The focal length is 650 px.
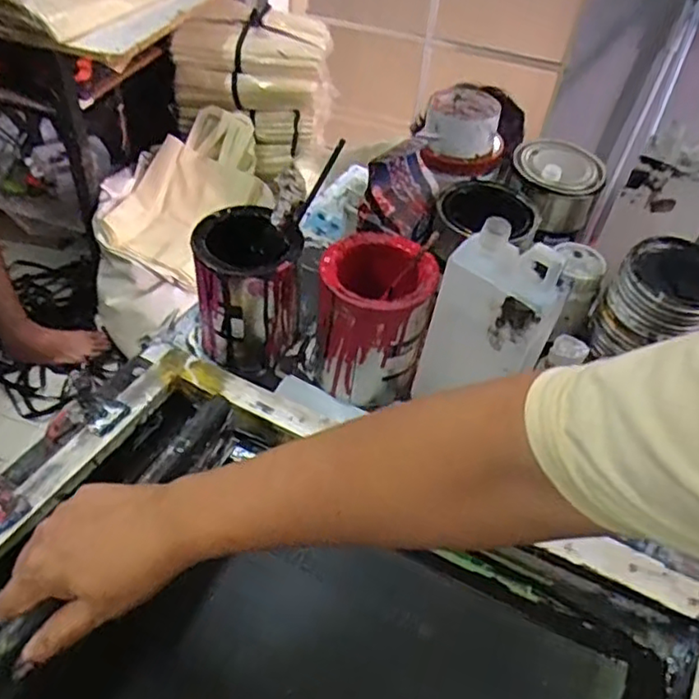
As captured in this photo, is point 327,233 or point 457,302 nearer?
point 457,302

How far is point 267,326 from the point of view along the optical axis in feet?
2.18

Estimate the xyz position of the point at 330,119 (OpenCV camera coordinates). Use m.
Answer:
(-0.066, -0.823, 2.311)

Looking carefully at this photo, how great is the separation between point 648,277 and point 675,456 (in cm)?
44.5

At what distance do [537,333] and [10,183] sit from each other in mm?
1733

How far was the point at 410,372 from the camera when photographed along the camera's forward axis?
0.66 metres

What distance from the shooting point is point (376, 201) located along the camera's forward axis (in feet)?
2.22

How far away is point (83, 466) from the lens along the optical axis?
0.57 metres

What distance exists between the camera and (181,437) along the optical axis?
1.683 ft

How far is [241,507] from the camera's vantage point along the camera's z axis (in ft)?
1.25

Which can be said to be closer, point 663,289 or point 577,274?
point 663,289

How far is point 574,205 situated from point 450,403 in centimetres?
47.0

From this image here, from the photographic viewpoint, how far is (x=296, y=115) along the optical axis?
1.89m

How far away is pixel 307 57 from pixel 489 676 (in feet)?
5.69

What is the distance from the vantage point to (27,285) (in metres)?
1.88

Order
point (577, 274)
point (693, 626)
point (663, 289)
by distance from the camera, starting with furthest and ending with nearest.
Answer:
point (577, 274) → point (663, 289) → point (693, 626)

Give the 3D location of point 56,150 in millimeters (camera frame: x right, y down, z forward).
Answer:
(-858, -581, 1888)

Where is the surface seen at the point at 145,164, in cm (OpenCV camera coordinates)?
(-57.1, -51.8, 180.9)

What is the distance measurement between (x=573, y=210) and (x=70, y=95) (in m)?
1.27

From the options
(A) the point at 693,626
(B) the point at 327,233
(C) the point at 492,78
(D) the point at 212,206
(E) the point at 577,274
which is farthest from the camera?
(C) the point at 492,78

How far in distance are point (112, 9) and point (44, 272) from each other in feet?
2.68

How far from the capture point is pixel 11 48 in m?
1.43

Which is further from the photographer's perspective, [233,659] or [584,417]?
[233,659]
